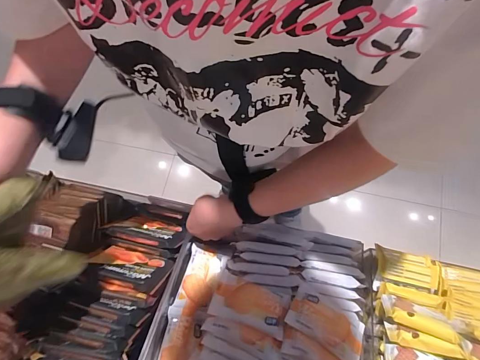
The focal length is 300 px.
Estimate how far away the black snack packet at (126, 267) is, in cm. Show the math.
Endpoints: (90, 258), (166, 278)
Real size ≈ 11.7 cm
Size in the image = √((166 − 90)² + (278 − 258)²) = 79 px
Distance from the camera = focal length × real size / size in the image = 300 × 11.7 / 79 = 44.4 cm
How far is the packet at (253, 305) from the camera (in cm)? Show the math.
Endpoints: (214, 290), (284, 316)
Real size ≈ 10.8 cm
Size in the image = √((284 − 214)² + (316 − 290)²) = 75 px
Distance from the camera = focal length × real size / size in the image = 300 × 10.8 / 75 = 43.2 cm
